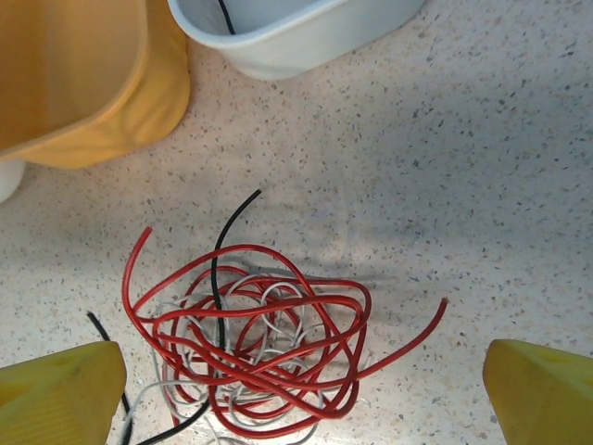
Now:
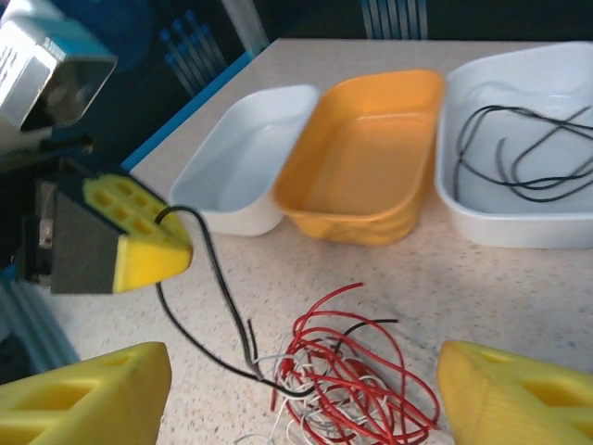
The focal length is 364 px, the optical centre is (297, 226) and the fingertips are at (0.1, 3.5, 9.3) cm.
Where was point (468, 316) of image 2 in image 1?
[298, 183]
